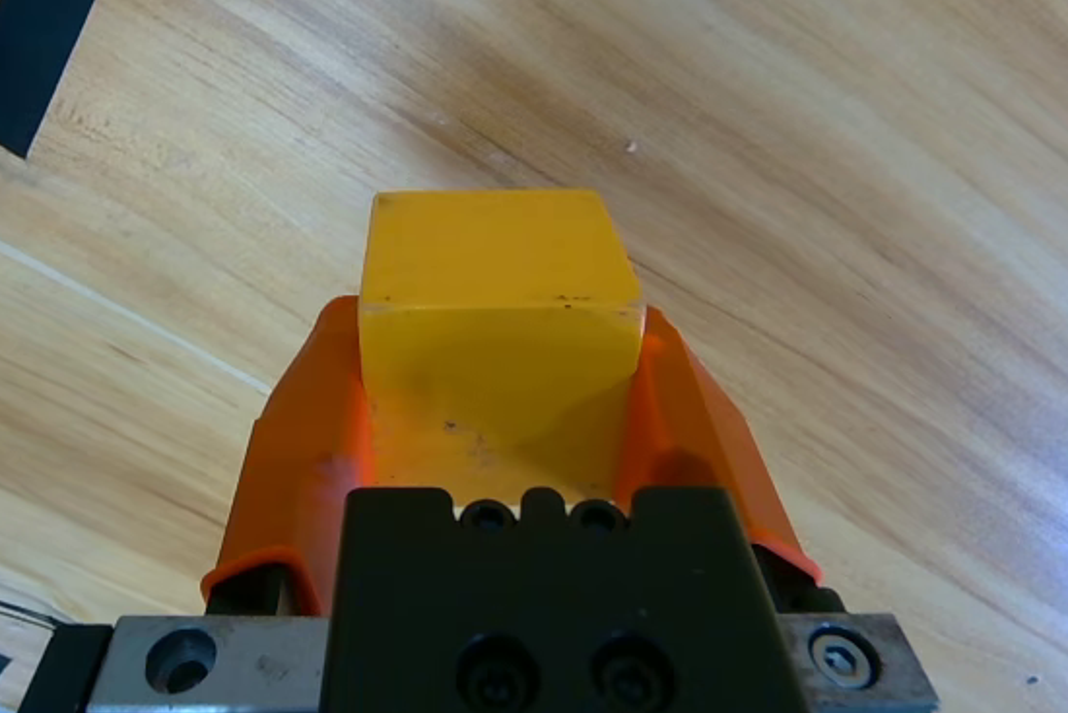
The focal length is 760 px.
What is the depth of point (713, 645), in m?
0.065
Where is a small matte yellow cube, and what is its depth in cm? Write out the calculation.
Pixel: (501, 317)
Edge pixels: (362, 346), (639, 346)
Span in the image = 639 - 362 = 277 px
Real span ~ 4.1 cm
Depth = focal length * real span / span in the image = 760 * 4.1 / 277 = 11.2 cm
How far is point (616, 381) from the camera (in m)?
0.117
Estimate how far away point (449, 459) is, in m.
0.124
